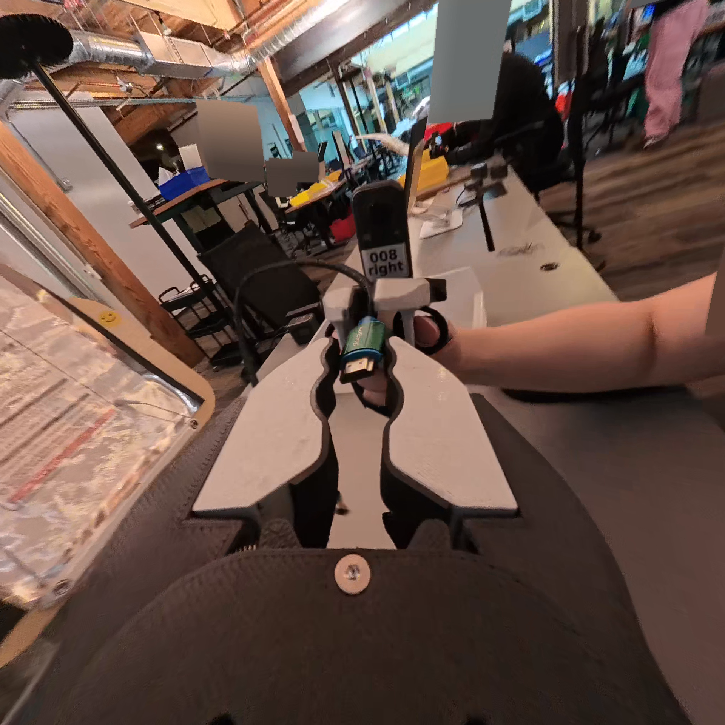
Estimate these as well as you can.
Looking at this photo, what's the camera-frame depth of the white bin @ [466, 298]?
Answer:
about 59.0 cm
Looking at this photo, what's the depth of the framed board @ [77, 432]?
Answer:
about 34.0 cm
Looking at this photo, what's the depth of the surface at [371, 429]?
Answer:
about 47.9 cm
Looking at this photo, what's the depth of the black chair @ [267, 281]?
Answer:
about 113.3 cm
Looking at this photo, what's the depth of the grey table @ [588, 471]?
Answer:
about 31.6 cm
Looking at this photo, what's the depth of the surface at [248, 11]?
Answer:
about 472.1 cm
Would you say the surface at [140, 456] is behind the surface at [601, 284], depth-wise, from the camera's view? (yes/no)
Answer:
no
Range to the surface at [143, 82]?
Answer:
about 442.8 cm
